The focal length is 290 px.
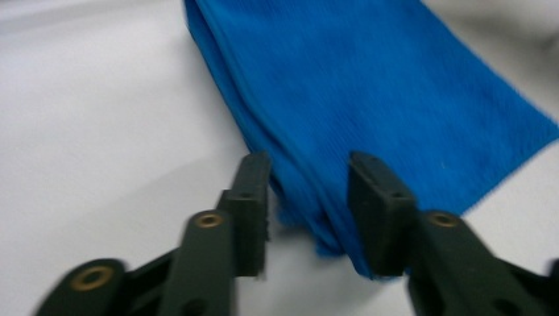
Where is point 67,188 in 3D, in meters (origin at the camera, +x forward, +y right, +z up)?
(0.118, -0.088, -0.013)

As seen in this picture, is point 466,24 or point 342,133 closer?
point 342,133

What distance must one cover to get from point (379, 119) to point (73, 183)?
142 mm

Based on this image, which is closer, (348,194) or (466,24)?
(348,194)

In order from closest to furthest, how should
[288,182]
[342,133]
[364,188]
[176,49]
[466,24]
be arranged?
1. [364,188]
2. [288,182]
3. [342,133]
4. [176,49]
5. [466,24]

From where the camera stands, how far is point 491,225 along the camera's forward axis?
0.14 metres

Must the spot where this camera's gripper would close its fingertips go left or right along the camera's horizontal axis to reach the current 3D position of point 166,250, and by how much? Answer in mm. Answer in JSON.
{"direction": "left", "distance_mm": 55}

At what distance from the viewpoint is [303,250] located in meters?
0.12

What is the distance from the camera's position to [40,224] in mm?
111

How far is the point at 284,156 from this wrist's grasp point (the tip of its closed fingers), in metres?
0.01

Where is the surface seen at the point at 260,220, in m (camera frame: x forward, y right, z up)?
(0.073, -0.005, -0.016)

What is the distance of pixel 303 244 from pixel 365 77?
9.9cm

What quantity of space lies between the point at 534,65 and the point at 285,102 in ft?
0.65

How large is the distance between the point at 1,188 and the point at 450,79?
224 mm

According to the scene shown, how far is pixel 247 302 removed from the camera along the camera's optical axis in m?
0.11

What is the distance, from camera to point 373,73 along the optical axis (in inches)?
6.36

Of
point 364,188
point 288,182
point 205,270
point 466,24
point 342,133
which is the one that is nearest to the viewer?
point 205,270

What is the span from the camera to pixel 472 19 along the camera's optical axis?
0.22 metres

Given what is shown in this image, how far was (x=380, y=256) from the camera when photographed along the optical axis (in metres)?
0.08

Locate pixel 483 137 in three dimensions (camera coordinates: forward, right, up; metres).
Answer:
(0.146, 0.105, 0.011)

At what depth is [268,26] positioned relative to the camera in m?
0.16

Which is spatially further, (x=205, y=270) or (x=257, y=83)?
(x=257, y=83)

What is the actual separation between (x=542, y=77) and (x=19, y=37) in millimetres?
325

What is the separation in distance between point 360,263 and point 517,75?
19.3 centimetres

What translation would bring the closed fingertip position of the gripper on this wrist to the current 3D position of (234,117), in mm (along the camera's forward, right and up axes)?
(23, -31, 27)

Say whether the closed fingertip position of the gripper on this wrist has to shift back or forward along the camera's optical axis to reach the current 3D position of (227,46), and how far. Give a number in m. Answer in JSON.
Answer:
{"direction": "forward", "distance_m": 0.023}

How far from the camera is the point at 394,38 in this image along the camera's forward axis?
17.3 cm
